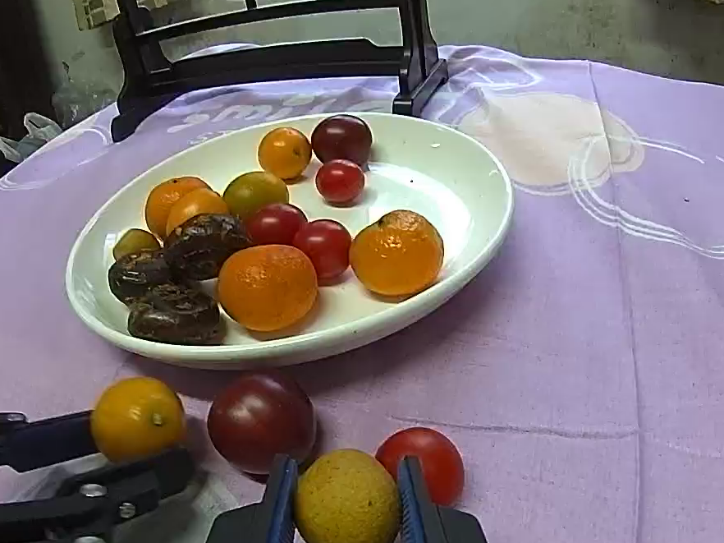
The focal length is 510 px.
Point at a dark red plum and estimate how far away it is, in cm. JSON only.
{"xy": [262, 422], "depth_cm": 17.3}
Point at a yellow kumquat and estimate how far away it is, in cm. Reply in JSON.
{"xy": [346, 507], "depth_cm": 10.6}
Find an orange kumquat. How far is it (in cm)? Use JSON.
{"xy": [138, 418], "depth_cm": 17.3}
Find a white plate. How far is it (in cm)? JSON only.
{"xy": [475, 168], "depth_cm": 29.0}
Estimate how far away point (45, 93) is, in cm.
131.4
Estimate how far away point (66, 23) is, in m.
1.182
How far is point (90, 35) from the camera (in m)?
1.203
